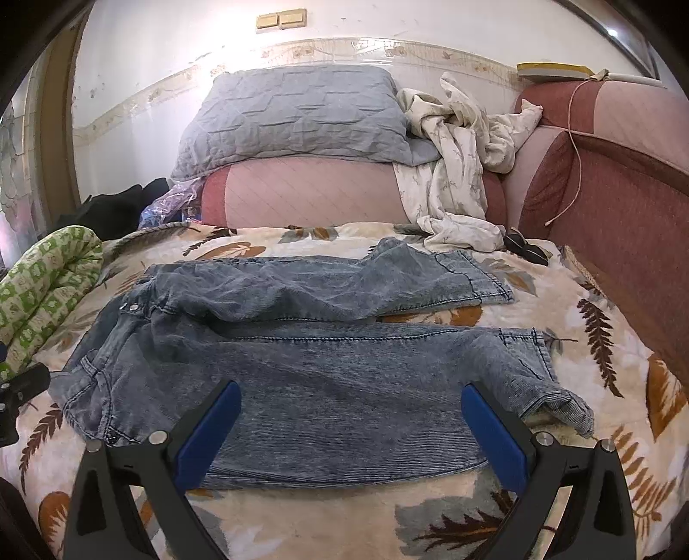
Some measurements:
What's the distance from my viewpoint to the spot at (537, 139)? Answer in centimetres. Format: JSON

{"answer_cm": 48.7}

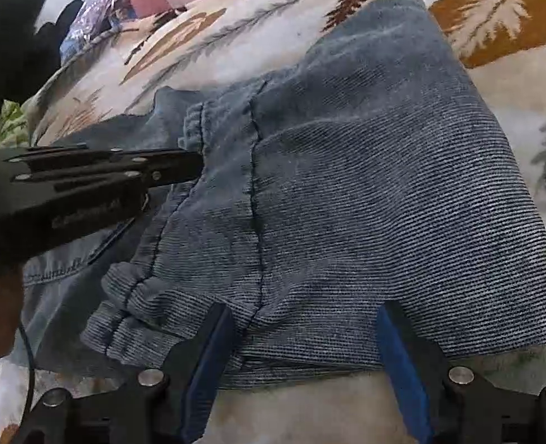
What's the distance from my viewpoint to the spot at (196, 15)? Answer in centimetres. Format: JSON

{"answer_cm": 44.2}

